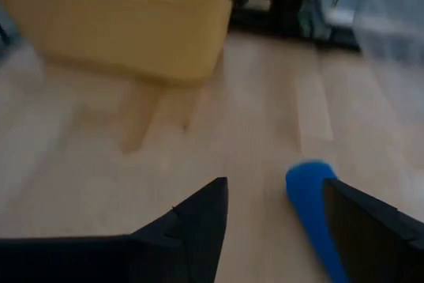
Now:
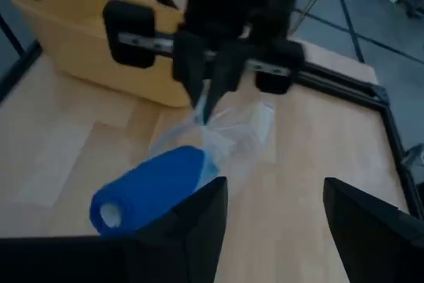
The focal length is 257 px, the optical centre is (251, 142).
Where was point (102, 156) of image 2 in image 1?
[80, 147]
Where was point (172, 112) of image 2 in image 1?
[180, 92]
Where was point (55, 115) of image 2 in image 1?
[27, 102]
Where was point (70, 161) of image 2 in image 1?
[35, 155]
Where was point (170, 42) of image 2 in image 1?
out of view
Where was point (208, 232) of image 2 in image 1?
on the gripper
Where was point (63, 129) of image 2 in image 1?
[34, 117]
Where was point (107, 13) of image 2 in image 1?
moved
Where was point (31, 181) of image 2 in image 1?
out of view
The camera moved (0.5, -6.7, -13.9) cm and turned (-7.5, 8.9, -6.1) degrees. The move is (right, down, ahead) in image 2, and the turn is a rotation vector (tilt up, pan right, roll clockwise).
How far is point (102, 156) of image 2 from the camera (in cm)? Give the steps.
In image 1: (80, 147)
Lens distortion: small
With the camera's turn undone = (80, 147) rotated by (7.5, -8.9, 6.1) degrees = (15, 88)
Parallax in x = 15 - 102 = -87 px
Pixels from centre = 15 - 251 = -236 px
Depth = (focal length * move right - pixels from centre * move ahead) / parallax = (257 * 0.5 - (-236) * (-13.9)) / (-87) = (128.5 - 3280.4) / (-87) = -3151.9 / (-87) = 36.2 cm
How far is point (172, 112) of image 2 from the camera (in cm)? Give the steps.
In image 1: (180, 92)
Lens distortion: small
With the camera's turn undone = (180, 92) rotated by (7.5, -8.9, 6.1) degrees = (139, 42)
Parallax in y = 42 - 112 = -70 px
Pixels from centre = 42 - 142 = -100 px
Depth = (focal length * move down - pixels from centre * move ahead) / parallax = (257 * (-6.7) - (-100) * (-13.9)) / (-70) = (-1721.9 - 1390) / (-70) = -3111.9 / (-70) = 44.5 cm
